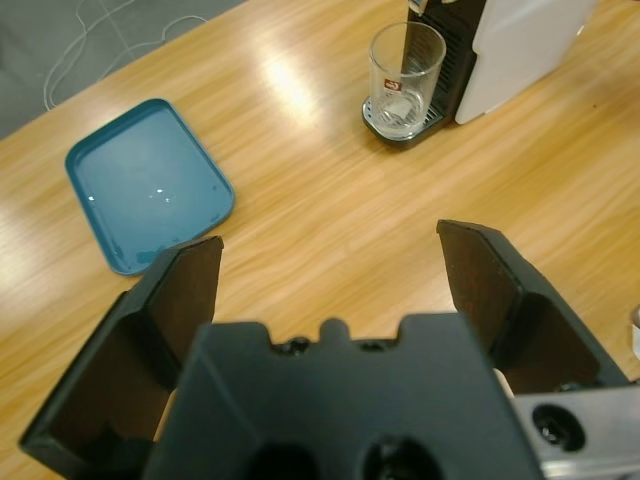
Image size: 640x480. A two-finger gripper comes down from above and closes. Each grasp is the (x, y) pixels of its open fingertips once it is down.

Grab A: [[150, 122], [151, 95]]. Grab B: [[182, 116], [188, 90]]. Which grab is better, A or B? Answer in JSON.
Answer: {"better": "A", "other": "finger_hits_object"}

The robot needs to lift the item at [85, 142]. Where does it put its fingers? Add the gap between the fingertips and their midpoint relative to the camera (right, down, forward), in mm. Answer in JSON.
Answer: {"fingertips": [[192, 153], [209, 142]], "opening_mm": 27, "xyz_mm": [-170, -151, 402]}

